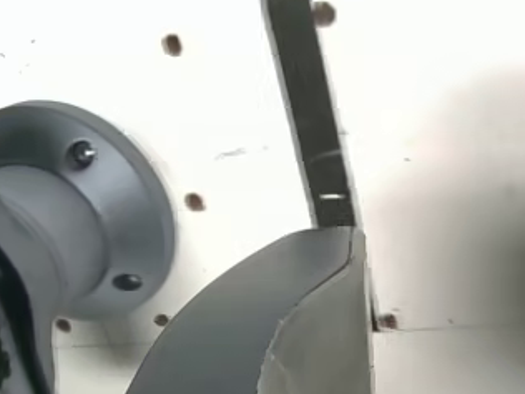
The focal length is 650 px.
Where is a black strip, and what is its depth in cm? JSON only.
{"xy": [288, 10], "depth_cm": 24.5}
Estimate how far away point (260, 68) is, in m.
0.26
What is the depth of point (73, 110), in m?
0.28
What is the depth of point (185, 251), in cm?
30.5
